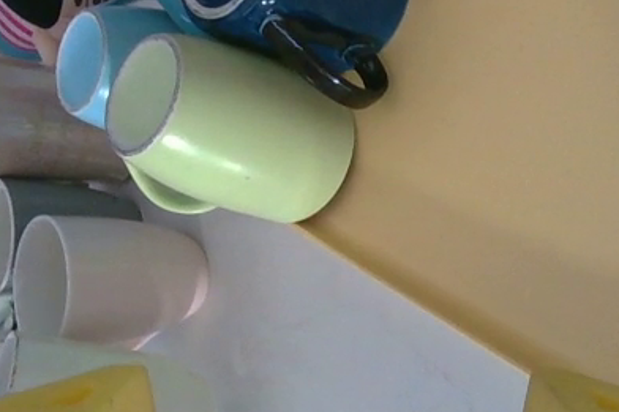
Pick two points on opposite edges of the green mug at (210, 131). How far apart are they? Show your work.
Real span ≈ 12.1 cm
Edge pixels: (109, 99), (345, 174)
Apparent span = √((345 − 109)² + (174 − 99)²) = 248 px
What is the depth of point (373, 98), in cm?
29.9
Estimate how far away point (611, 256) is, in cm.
23.6
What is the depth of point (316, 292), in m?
0.347
